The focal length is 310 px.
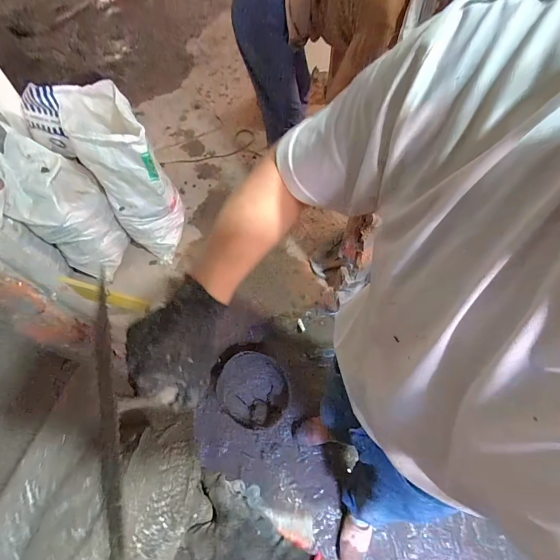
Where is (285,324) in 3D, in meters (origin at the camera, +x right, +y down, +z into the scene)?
(0.018, 0.209, 1.433)

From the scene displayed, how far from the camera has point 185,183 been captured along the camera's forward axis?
177.9 centimetres

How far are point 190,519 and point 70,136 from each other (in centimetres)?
114.1

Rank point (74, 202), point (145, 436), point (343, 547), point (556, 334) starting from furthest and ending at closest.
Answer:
point (74, 202)
point (343, 547)
point (145, 436)
point (556, 334)

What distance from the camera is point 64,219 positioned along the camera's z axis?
1.114 meters

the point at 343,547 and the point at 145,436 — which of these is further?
the point at 343,547

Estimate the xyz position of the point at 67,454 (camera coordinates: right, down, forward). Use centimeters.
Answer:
(-22.3, 18.3, 30.6)

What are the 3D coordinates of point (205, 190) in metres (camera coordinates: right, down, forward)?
(-0.429, -0.502, 1.780)

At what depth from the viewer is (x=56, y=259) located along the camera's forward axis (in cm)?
127.8

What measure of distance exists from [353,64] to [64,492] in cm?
179.7

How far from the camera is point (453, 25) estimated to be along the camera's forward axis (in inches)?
8.02

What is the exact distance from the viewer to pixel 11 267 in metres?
0.494

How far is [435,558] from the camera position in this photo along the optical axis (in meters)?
1.021

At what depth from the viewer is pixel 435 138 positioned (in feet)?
0.715

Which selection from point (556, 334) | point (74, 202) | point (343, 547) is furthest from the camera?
point (74, 202)

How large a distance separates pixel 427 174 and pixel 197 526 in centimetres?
39.3

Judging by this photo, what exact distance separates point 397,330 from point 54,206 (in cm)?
124.5

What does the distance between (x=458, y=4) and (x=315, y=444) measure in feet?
4.160

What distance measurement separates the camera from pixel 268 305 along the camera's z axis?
1.392 meters

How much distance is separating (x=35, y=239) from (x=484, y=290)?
146.0 centimetres

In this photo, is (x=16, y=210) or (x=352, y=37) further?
(x=352, y=37)

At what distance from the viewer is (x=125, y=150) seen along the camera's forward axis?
3.422 ft

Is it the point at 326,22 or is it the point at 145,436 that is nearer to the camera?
the point at 145,436
